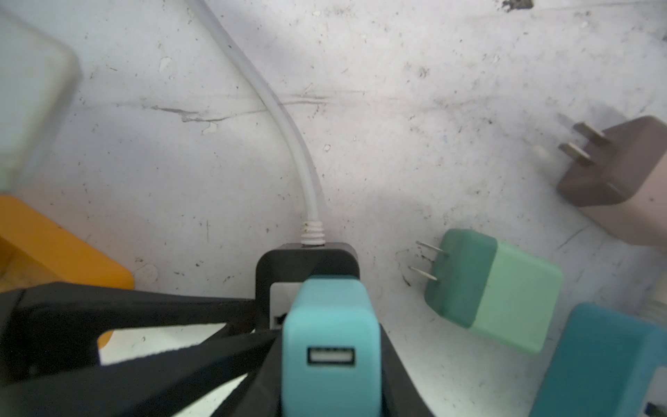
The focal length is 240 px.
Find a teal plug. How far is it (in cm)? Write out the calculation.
Position in the image: (492, 287)
Edges: (467, 328), (500, 241)
Span in the image = √((500 − 467)² + (328 − 241)²) = 93 px
Real span ≈ 3.9 cm
Distance from the camera = focal length × real span / span in the image = 240 × 3.9 / 93 = 10.1 cm
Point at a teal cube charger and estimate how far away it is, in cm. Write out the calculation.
Position in the image: (332, 359)
Edges: (282, 346), (380, 346)
Span in the image = 380 − 282 = 98 px
Real span ≈ 2.5 cm
Distance from the camera = focal length × real span / span in the image = 240 × 2.5 / 98 = 6.1 cm
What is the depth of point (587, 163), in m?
0.12
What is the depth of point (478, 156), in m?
0.14
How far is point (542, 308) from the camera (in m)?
0.10
